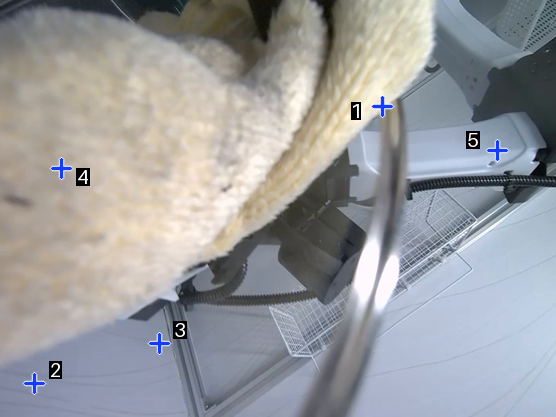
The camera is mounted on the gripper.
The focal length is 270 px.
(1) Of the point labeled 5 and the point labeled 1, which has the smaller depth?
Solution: point labeled 1
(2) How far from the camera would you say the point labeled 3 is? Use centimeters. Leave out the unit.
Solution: 63.7
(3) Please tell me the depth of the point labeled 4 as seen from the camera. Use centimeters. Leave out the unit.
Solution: 4.9
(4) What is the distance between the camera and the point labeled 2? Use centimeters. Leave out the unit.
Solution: 40.0
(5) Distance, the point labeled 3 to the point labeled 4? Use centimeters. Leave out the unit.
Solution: 69.4
